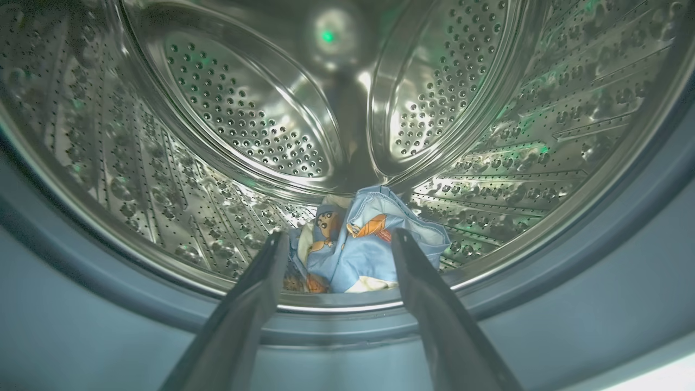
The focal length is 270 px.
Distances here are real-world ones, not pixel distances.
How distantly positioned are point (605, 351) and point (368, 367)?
0.128 metres

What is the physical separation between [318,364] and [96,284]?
0.447 ft

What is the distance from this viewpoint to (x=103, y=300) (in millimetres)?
134

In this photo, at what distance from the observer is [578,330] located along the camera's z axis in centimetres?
13.4

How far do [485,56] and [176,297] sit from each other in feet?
1.354

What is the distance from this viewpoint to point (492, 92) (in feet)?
1.168

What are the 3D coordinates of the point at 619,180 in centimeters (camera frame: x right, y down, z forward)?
(16.0, -0.4, 14.6)

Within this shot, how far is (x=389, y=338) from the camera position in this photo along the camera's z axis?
18.6 cm

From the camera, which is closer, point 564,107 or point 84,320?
point 84,320

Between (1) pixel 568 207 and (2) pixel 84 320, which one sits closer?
(2) pixel 84 320

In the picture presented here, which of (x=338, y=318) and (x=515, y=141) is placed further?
(x=515, y=141)

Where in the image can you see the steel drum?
(244, 108)

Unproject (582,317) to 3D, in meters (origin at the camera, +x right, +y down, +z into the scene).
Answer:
(0.127, 0.070, 0.135)

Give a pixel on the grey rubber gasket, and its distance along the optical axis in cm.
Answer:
(595, 256), 14.4 cm

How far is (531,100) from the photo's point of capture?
32.1 cm

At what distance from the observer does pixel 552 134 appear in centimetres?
29.2

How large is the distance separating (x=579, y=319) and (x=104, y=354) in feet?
0.789

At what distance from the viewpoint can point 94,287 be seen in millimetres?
134

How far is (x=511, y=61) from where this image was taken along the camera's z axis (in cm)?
33.0
